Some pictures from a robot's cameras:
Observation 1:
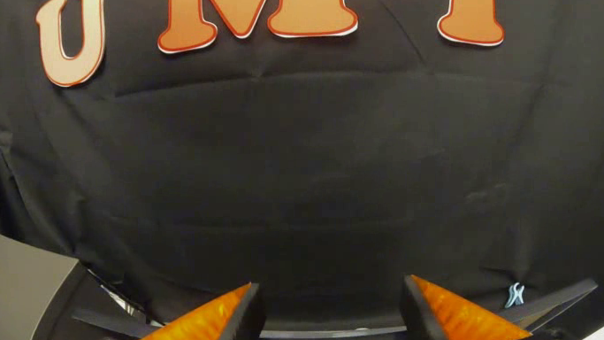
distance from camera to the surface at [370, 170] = 61.1 centimeters
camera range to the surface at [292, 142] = 58.1 centimeters
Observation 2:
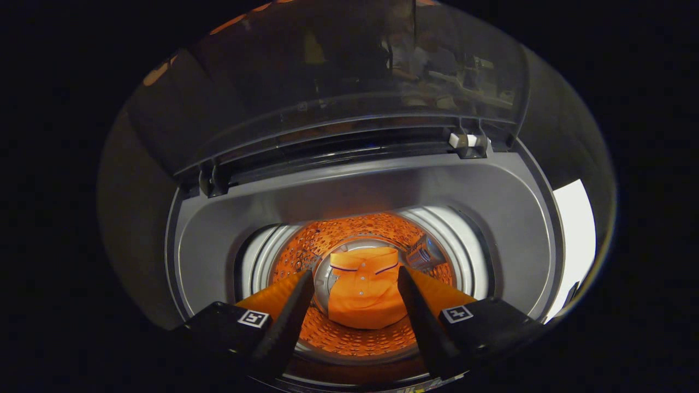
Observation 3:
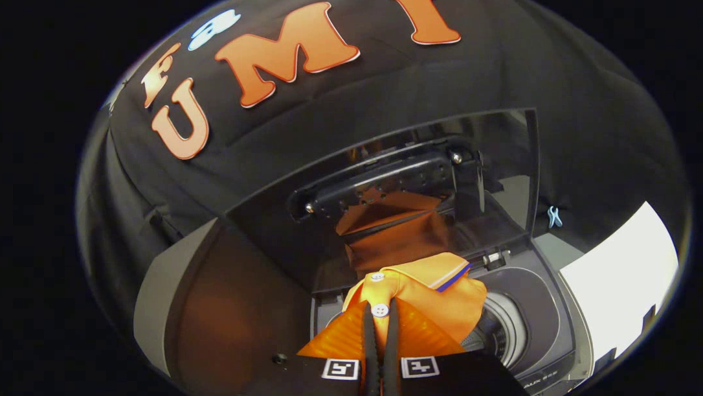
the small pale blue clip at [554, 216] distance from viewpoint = 73.9 centimeters
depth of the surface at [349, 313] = 11.5 centimeters
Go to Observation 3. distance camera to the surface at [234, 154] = 64.0 centimeters
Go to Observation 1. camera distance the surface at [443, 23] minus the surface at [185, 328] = 33.3 centimeters
